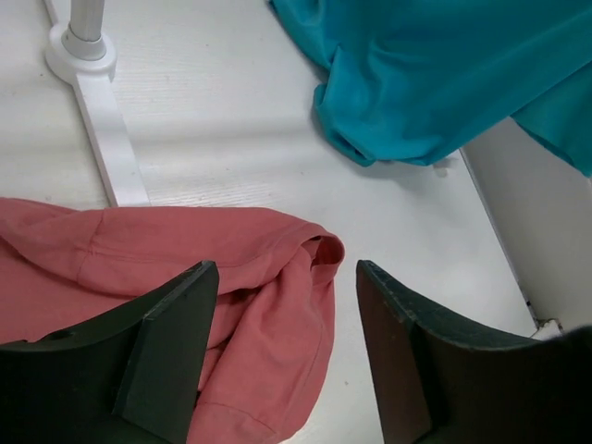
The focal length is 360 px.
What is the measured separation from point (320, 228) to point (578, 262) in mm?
515

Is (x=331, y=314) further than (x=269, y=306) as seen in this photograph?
Yes

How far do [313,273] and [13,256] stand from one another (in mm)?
264

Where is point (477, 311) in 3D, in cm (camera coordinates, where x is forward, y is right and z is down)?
(56.3, 28.1, 13.2)

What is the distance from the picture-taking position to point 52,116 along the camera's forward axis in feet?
1.085

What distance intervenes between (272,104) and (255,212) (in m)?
0.183

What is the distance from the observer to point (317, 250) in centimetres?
39.8

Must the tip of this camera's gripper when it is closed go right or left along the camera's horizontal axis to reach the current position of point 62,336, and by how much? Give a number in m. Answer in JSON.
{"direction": "left", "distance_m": 0.042}

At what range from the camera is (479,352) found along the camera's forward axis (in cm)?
4.8

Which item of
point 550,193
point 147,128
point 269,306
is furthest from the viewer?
point 550,193

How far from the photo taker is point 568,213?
1.995 feet

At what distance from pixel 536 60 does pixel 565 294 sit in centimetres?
43.3

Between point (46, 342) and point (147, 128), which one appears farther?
point (147, 128)

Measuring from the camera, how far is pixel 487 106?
0.454 metres

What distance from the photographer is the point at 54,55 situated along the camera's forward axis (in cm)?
32.6

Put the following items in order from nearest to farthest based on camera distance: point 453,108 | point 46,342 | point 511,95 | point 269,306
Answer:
1. point 46,342
2. point 269,306
3. point 511,95
4. point 453,108

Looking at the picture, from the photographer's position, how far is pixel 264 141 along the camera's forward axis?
0.447m

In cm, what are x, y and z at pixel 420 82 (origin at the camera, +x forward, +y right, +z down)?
(52.7, 17.8, -21.2)

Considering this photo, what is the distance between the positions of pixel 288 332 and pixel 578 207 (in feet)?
1.857

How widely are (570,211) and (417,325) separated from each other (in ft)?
2.240

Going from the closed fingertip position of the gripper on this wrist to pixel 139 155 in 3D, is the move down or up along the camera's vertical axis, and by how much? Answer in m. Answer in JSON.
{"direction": "up", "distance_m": 0.088}

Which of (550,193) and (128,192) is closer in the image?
(128,192)

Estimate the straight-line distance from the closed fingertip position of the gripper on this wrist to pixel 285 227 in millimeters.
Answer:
220

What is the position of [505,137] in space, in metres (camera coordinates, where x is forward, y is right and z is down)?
(0.660, 0.380, -0.165)

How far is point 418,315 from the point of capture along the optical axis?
0.087m

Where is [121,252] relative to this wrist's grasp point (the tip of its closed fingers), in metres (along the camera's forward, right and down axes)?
(0.127, -0.130, 0.003)

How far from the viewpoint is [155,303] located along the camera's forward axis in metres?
0.096
